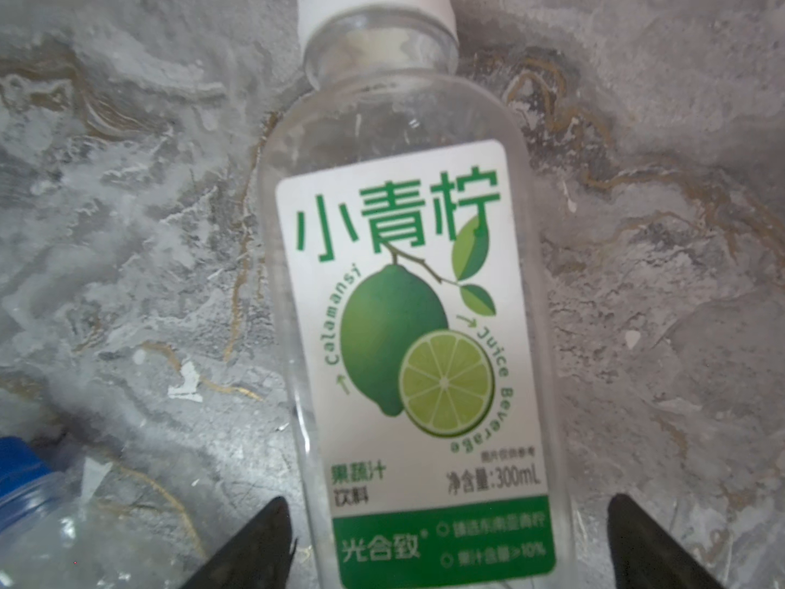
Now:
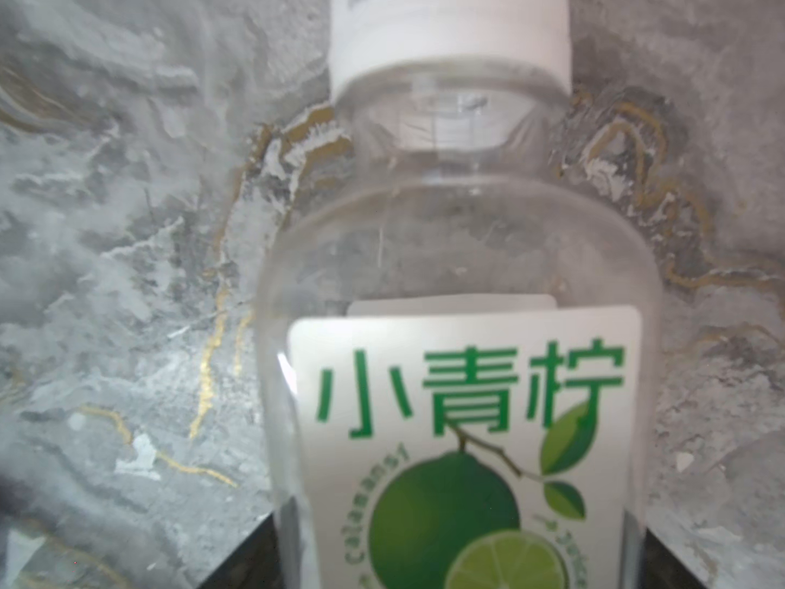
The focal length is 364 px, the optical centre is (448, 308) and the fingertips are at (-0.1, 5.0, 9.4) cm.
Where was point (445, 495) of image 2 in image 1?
[389, 301]
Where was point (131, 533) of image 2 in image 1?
[179, 452]
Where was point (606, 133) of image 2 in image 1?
[517, 81]
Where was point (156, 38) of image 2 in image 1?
[197, 66]
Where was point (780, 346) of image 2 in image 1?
[692, 226]
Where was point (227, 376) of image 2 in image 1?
[251, 305]
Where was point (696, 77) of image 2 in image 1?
[577, 33]
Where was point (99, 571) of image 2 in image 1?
[154, 491]
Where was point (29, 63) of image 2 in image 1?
[115, 95]
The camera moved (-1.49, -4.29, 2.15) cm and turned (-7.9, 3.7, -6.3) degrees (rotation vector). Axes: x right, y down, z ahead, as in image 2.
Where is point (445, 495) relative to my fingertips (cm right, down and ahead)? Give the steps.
Same point in image 1: (389, 301)
Lens distortion: small
Corrected for the turn = (389, 301) rotated by (7.9, -3.7, 6.3) degrees = (368, 242)
Disparity in y = 242 - 495 = -253 px
Pixels from centre = 242 - 308 = -66 px
Depth = (focal length × move down - pixels from centre × move ahead) / disparity = (364 × (-4.29) - (-66) × 2.15) / (-253) = (-1561.56 - (-141.9)) / (-253) = -1419.66 / (-253) = 5.6 cm
Right of the camera ≈ 0.0 cm
Down from the camera ≈ 2.7 cm
Offset = (right, down, depth) - fingertips = (0.0, 2.7, 5.6) - (-0.1, 5.0, 9.4) = (0.1, -2.3, -3.8) cm
Between the fingers? no
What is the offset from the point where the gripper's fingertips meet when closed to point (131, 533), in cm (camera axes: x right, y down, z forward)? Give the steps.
Same point in image 1: (179, 452)
Lens distortion: small
Corrected for the turn = (179, 452) rotated by (7.9, -3.7, 6.3) degrees = (141, 371)
Disparity in y = 371 - 533 = -162 px
Pixels from centre = 371 - 308 = 63 px
Depth = (focal length × move down - pixels from centre × move ahead) / disparity = (364 × (-4.29) - 63 × 2.15) / (-162) = (-1561.56 - 135.45) / (-162) = -1697.01 / (-162) = 10.5 cm
Right of the camera ≈ -9.2 cm
Down from the camera ≈ 6.1 cm
Offset = (right, down, depth) - fingertips = (-9.2, 6.1, 10.5) - (-0.1, 5.0, 9.4) = (-9.1, 1.1, 1.1) cm
Between the fingers? no
